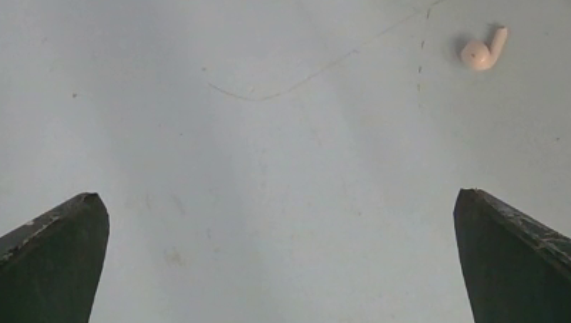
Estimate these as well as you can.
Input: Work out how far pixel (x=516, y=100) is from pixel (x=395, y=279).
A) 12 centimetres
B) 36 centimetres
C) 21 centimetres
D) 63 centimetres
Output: A
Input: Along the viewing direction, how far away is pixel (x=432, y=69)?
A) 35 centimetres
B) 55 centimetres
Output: A
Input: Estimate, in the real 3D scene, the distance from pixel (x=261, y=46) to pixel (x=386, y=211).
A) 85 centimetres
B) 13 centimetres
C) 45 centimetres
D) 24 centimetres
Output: B
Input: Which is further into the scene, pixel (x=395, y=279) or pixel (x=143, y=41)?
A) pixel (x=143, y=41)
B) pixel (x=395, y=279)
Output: A
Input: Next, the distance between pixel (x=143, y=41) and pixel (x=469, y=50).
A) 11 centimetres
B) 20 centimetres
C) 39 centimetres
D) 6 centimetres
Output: B
